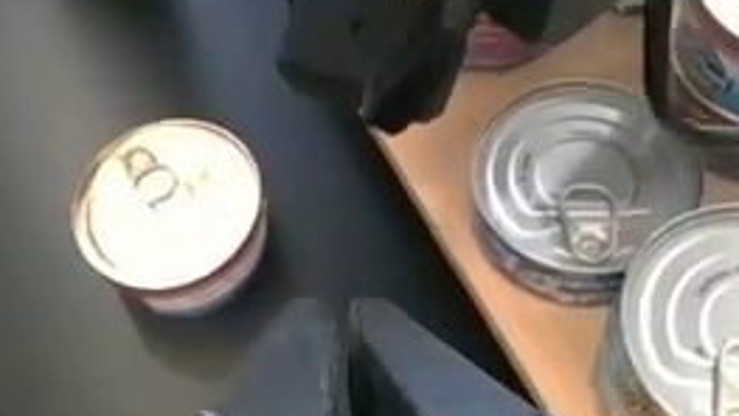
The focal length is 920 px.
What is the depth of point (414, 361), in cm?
8.6
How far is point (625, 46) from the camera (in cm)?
40.8
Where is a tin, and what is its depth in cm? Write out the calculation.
Pixel: (169, 206)
Endpoints: (123, 292), (229, 132)
Size in pixels = sqrt((229 - 123)^2 + (292 - 132)^2) = 192 px
Real size ≈ 8.8 cm
Depth = focal length * real size / size in pixels = 920 * 8.8 / 192 = 42.2 cm
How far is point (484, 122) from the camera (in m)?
0.401
